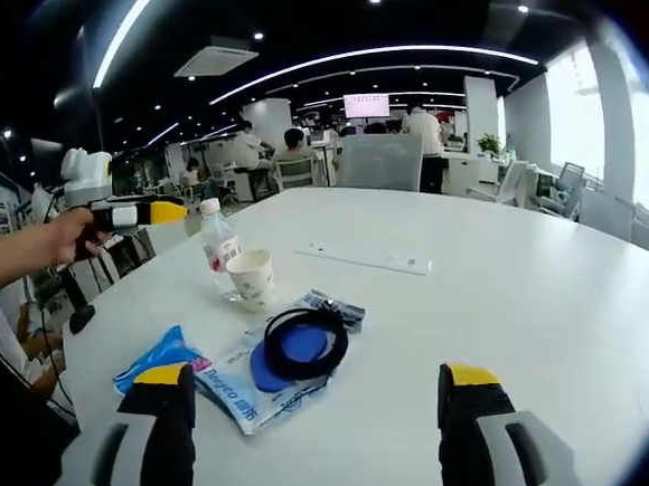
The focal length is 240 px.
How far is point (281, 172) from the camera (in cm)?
274.7
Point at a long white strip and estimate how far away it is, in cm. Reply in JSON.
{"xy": [307, 63], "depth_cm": 313.9}
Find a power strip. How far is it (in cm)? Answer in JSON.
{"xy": [401, 263], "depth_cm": 44.3}
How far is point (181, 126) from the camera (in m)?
4.67
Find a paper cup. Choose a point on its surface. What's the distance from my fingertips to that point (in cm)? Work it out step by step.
Where the fingertips would meet: pixel (330, 360), depth ≈ 12.8 cm
Paper cup: pixel (257, 269), depth ≈ 32.9 cm
Forward = object depth - fingertip depth = 32.9 - 12.8 = 20.1 cm
Right of the fingertips ≈ -8.6 cm
Down from the fingertips ≈ -4.7 cm
Total distance = √(forward² + right² + down²) = √(20.1² + (-8.6)² + (-4.7)²) = 22.4 cm
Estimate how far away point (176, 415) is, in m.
0.06
